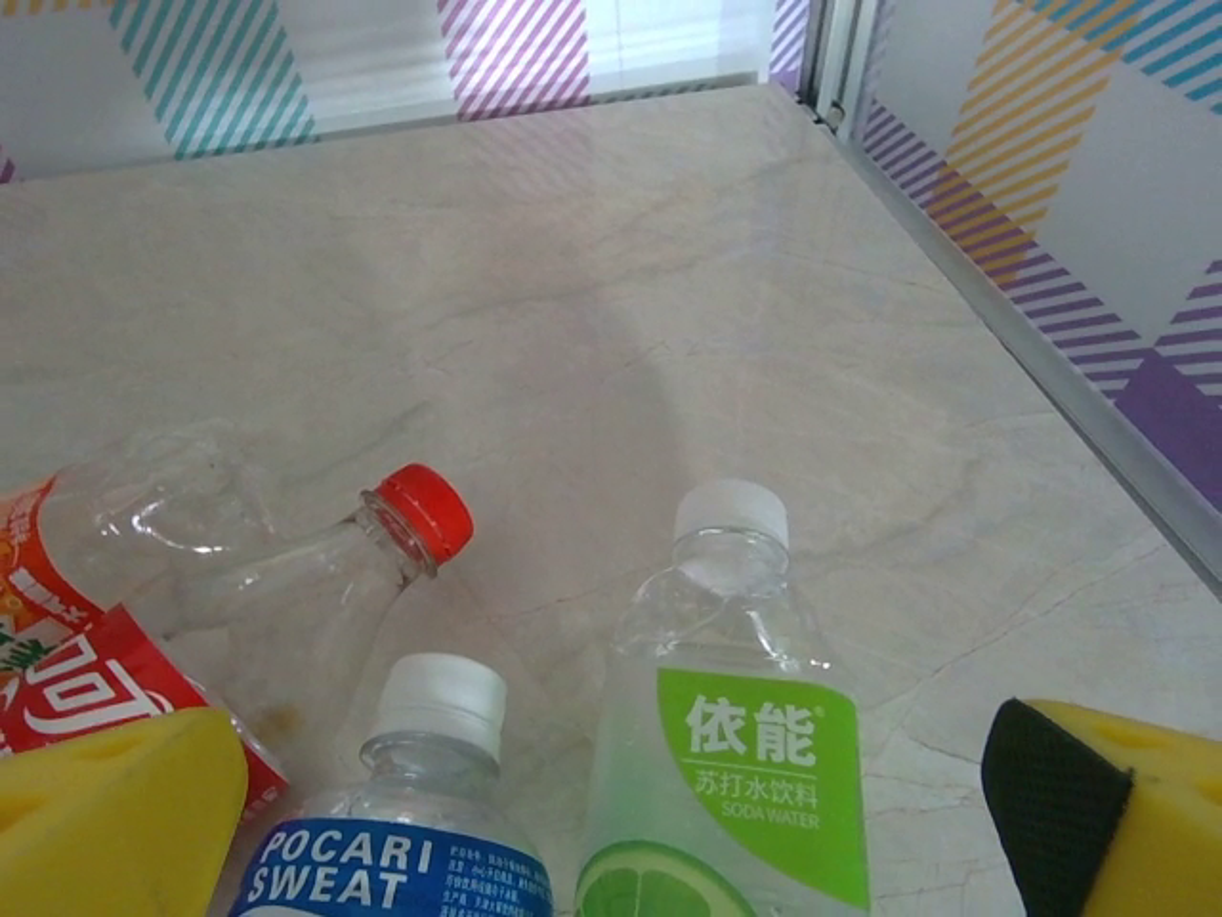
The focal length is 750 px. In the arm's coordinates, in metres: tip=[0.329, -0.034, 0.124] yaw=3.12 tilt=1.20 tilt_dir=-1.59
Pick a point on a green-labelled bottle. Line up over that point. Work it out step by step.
Green-labelled bottle: pixel (734, 746)
Where the gripper would land: (621, 875)
Error right in the image ≈ 0.024 m
Error up in the image ≈ 0.023 m
Image right, in the arm's axes = (cos(yaw), sin(yaw)) = (cos(3.12), sin(3.12)) = (-1.000, 0.022)
Image up, in the arm's axes = (-sin(yaw), cos(yaw)) = (-0.022, -1.000)
Move = error right × image right + error up × image up = 0.024 × (-1.000, 0.022) + 0.023 × (-0.022, -1.000) = (-0.025, -0.022) m
New position = tip + move = (0.329, -0.034) + (-0.025, -0.022) = (0.304, -0.056) m
Length of the move = √((-0.025)² + (-0.022)²) = 0.033 m
Lined up before moving (within 0.02 m)? 0.033 ≥ 0.02, so no
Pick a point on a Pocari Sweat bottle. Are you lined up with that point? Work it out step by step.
Pocari Sweat bottle: pixel (413, 824)
Where the gripper would land: (621, 875)
Error right in the image ≈ -0.039 m
Error up in the image ≈ 0.008 m
Image right, in the arm's axes = (cos(yaw), sin(yaw)) = (cos(3.12), sin(3.12)) = (-1.000, 0.022)
Image up, in the arm's axes = (-sin(yaw), cos(yaw)) = (-0.022, -1.000)
Move = error right × image right + error up × image up = -0.039 × (-1.000, 0.022) + 0.008 × (-0.022, -1.000) = (0.039, -0.009) m
New position = tip + move = (0.329, -0.034) + (0.039, -0.009) = (0.368, -0.043) m
Length of the move = √(0.039² + (-0.009)²) = 0.040 m
Lined up (within 0.02 m)? 0.040 ≥ 0.02, so no
